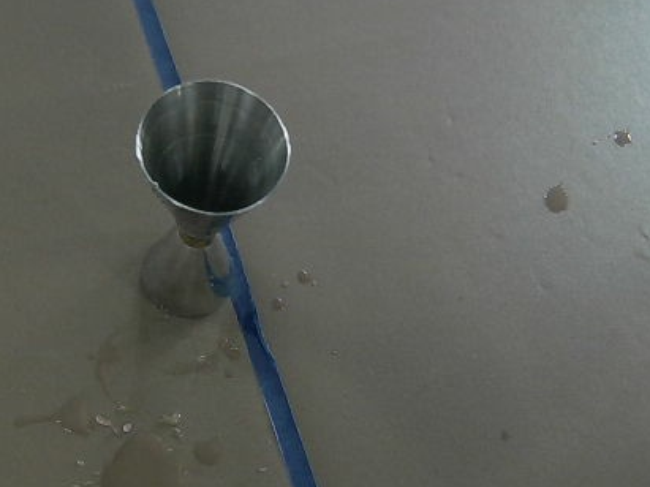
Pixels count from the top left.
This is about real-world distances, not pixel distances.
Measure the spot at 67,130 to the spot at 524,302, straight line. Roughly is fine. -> 24 cm
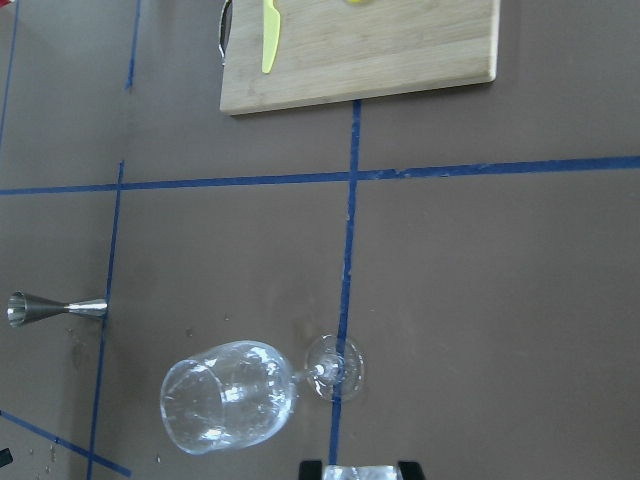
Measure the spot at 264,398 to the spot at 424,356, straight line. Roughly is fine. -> 17 cm
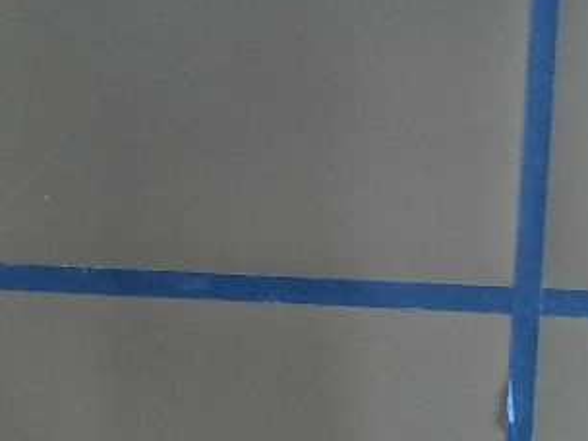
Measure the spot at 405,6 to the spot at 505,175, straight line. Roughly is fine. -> 7 cm
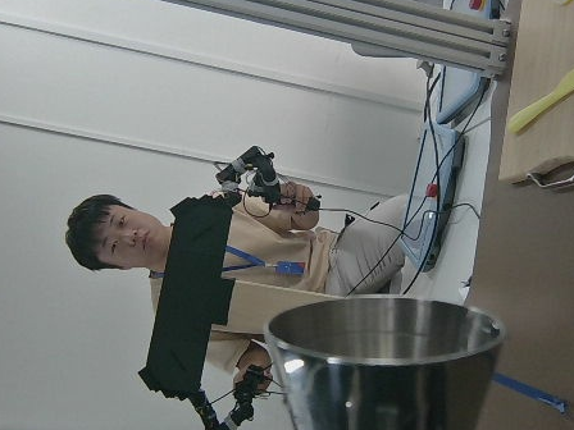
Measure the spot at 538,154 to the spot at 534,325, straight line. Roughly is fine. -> 17 cm
